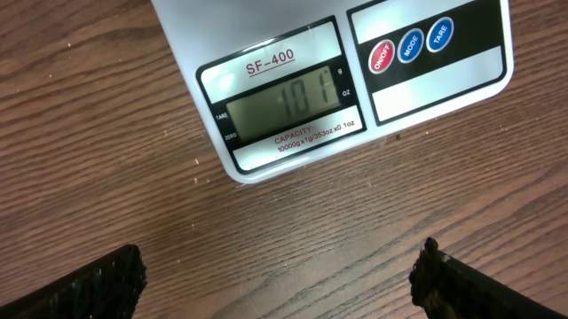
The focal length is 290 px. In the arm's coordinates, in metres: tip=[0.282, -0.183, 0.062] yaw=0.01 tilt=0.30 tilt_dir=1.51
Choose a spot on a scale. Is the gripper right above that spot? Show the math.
Scale: pixel (258, 27)
Going straight down, the gripper lands at: (281, 200)
Error right in the image ≈ -0.011 m
Error up in the image ≈ 0.087 m
Image right, in the arm's axes = (cos(yaw), sin(yaw)) = (cos(0.01), sin(0.01)) = (1.000, 0.010)
Image up, in the arm's axes = (-sin(yaw), cos(yaw)) = (-0.010, 1.000)
Move = error right × image right + error up × image up = -0.011 × (1.000, 0.010) + 0.087 × (-0.010, 1.000) = (-0.012, 0.087) m
New position = tip + move = (0.282, -0.183) + (-0.012, 0.087) = (0.270, -0.096) m
Length of the move = √((-0.012)² + 0.087²) = 0.088 m
Lined up (within 0.02 m)? 0.088 ≥ 0.02, so no
